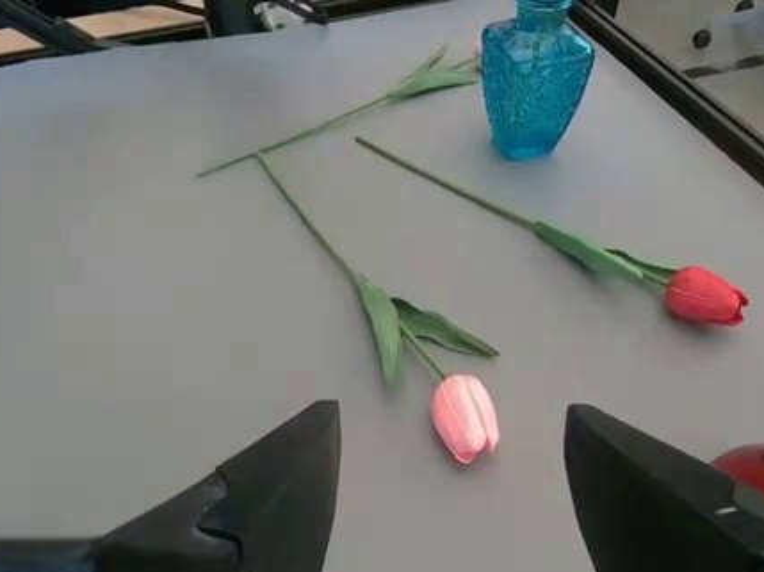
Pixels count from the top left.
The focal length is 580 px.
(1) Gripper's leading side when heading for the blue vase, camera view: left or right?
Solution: right
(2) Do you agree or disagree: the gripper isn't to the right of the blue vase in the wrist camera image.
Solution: agree
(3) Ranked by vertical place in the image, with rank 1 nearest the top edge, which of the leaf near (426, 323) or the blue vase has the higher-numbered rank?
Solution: the leaf
